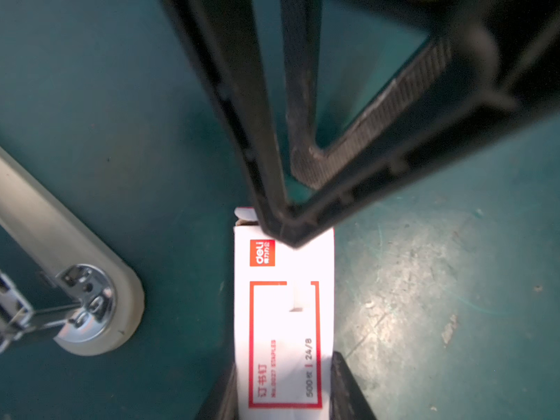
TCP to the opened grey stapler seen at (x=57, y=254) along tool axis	2.1 cm.
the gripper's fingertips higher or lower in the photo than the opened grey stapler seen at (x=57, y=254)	Lower.
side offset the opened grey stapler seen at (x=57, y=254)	9.1 cm left.
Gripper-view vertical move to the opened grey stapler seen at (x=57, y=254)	Up.
